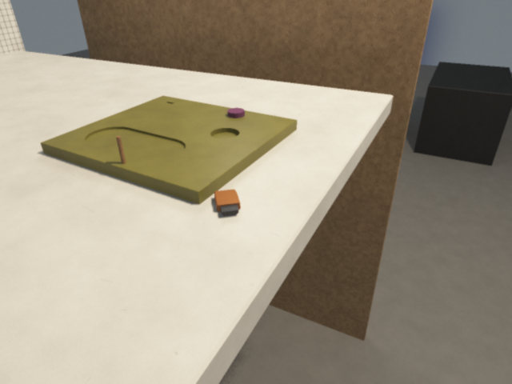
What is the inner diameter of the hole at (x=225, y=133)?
0.033 metres
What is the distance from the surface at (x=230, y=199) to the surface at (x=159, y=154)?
0.117 metres
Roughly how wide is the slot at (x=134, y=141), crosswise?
0.054 metres
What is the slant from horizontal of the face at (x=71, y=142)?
0 deg
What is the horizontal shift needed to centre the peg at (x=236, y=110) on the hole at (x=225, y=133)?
0.060 metres
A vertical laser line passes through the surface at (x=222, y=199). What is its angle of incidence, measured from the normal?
0 deg
